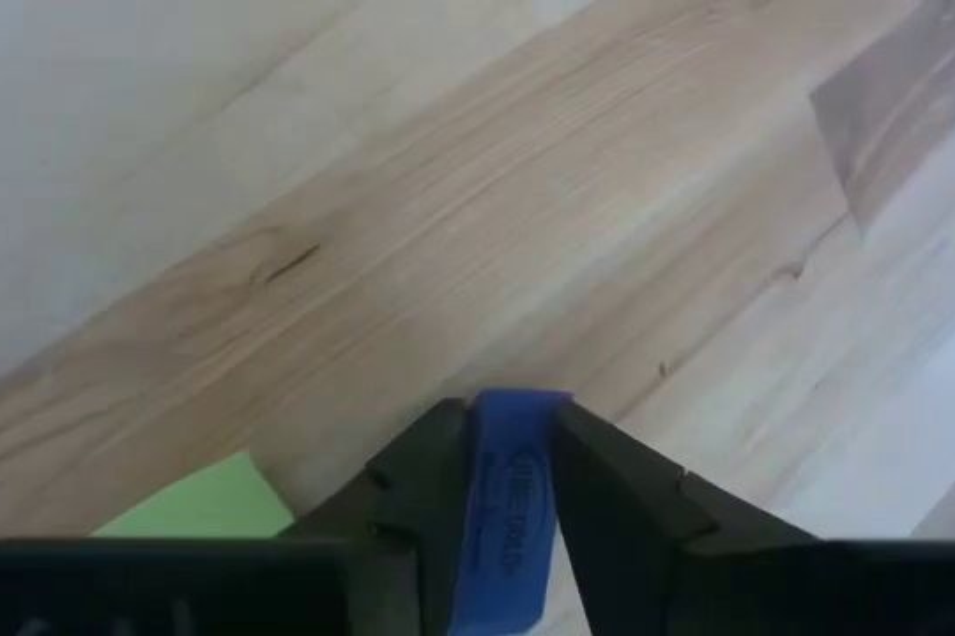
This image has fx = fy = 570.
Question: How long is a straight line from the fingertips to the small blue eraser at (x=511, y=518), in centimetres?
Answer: Roughly 2.0 cm.

